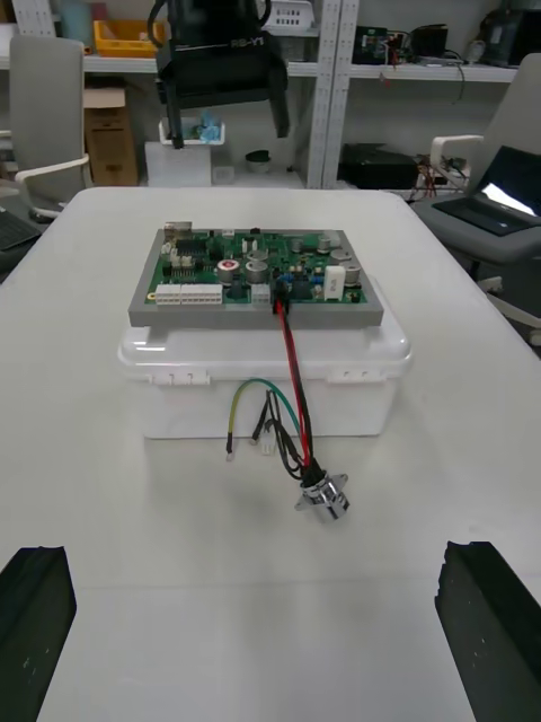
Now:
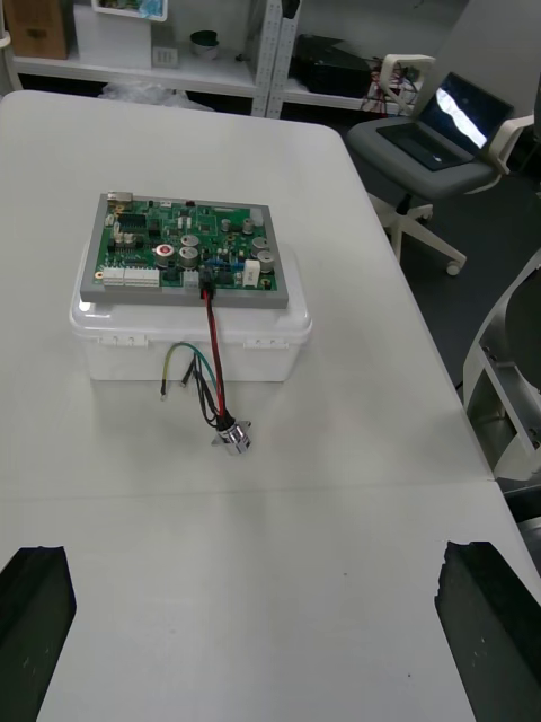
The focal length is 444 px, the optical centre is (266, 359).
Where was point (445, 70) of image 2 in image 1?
[496, 146]
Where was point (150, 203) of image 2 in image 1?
[211, 233]
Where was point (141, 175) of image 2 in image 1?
hidden
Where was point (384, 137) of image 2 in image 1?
[442, 211]
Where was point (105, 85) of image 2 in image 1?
hidden
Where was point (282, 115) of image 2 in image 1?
hidden
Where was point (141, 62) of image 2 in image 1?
[202, 181]
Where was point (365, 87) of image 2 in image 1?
[413, 179]
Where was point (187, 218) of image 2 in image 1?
[253, 242]
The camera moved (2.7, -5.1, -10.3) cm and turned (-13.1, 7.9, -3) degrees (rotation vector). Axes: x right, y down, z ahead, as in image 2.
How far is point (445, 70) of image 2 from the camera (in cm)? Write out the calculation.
In image 1: (496, 146)
Lens distortion: small
With the camera's turn undone = (496, 146) rotated by (13.1, -7.9, 3) degrees = (464, 36)
Disparity in y = 36 - 70 = -34 px
Pixels from centre = 36 - 359 = -323 px
Depth = (focal length · move down - pixels from centre · move ahead) / disparity = (444 · (-5.1) - (-323) · (-10.3)) / (-34) = (-2264.4 - 3326.9) / (-34) = -5591.3 / (-34) = 164.5 cm
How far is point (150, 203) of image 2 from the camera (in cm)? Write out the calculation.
In image 1: (211, 233)
Lens distortion: small
With the camera's turn undone = (211, 233) rotated by (13.1, -7.9, 3) degrees = (149, 103)
Disparity in y = 103 - 203 = -100 px
Pixels from centre = 103 - 359 = -256 px
Depth = (focal length · move down - pixels from centre · move ahead) / disparity = (444 · (-5.1) - (-256) · (-10.3)) / (-100) = (-2264.4 - 2636.8) / (-100) = -4901.2 / (-100) = 49.0 cm
